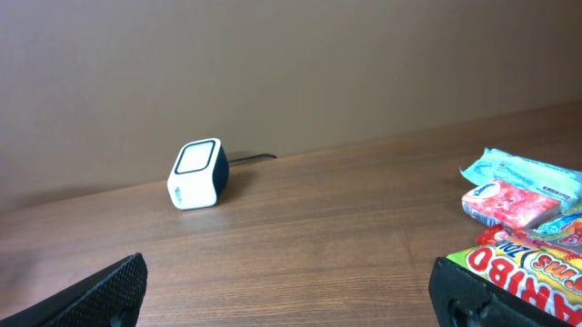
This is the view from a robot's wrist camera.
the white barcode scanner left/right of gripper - Left.
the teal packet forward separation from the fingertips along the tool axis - 23.4 centimeters.
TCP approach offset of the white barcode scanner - 38.5 centimeters.
